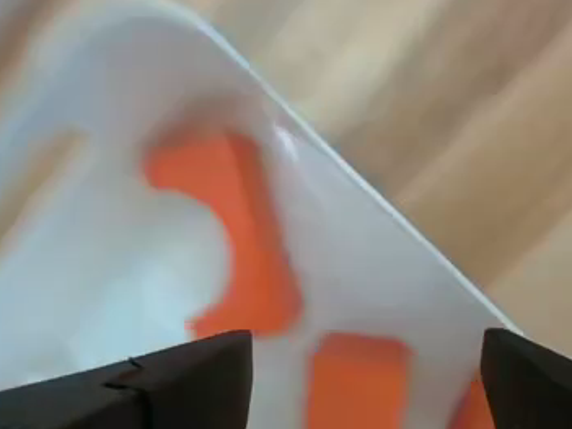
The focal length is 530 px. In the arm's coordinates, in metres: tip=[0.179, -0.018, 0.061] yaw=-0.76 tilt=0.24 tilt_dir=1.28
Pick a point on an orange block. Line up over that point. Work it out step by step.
Orange block: pixel (359, 364)
Going straight down, the gripper lands at: (374, 286)
Gap right in the image ≈ -0.005 m
Gap up in the image ≈ -0.018 m
Image right, in the arm's axes = (cos(yaw), sin(yaw)) = (cos(-0.76), sin(-0.76)) = (0.725, -0.689)
Image up, in the arm's axes = (-sin(yaw), cos(yaw)) = (0.689, 0.725)
Move = gap right × image right + gap up × image up = -0.005 × (0.725, -0.689) + (-0.018) × (0.689, 0.725) = (-0.016, -0.010) m
Goal = tip + move = (0.179, -0.018) + (-0.016, -0.010) = (0.163, -0.028) m
Length of the move = √((-0.016)² + (-0.010)²) = 0.019 m
Lined up to begin with (within 0.02 m)? 0.019 < 0.02, so yes
